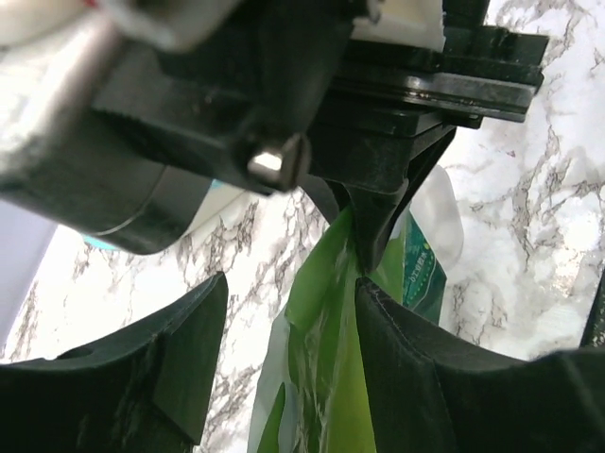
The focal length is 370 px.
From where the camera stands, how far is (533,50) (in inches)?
2.75

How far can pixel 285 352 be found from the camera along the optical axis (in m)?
0.115

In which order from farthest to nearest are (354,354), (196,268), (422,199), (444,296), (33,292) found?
1. (33,292)
2. (196,268)
3. (422,199)
4. (444,296)
5. (354,354)

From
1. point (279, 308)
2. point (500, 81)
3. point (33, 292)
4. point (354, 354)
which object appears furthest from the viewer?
point (33, 292)

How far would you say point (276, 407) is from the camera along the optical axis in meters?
0.116

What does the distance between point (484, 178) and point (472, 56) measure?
36.5 cm

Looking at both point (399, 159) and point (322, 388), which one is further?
point (322, 388)

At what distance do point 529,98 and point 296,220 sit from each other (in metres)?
0.395

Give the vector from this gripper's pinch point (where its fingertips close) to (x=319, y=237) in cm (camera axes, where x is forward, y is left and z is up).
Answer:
(29.7, -2.3, 1.1)

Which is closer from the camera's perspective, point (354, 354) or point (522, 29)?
point (354, 354)

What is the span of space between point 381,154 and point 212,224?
1.460 ft

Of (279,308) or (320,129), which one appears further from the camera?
(279,308)

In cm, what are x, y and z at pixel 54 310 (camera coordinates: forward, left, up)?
(56.2, 38.5, -12.1)

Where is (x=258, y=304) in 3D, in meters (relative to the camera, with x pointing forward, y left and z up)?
(0.453, 0.057, -0.090)

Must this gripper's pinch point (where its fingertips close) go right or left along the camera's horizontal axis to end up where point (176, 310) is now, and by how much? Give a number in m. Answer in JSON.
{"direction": "left", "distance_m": 0.028}

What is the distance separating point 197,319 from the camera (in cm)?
10.4

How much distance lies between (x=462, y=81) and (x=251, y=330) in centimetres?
41.7

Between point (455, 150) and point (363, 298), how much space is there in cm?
35.1

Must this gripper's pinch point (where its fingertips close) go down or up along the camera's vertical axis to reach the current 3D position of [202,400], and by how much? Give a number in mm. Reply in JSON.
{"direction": "down", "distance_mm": 33}

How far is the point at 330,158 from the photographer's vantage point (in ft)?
0.273

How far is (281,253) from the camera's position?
45.8cm

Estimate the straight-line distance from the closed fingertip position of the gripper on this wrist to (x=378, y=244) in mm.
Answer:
41

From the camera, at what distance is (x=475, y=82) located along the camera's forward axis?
0.070 metres

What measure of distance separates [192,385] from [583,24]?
0.522 meters

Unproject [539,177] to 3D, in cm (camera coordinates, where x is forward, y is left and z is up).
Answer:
(38.1, -24.3, 5.5)

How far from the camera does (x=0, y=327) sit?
1.907ft

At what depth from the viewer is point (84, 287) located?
55.2 centimetres
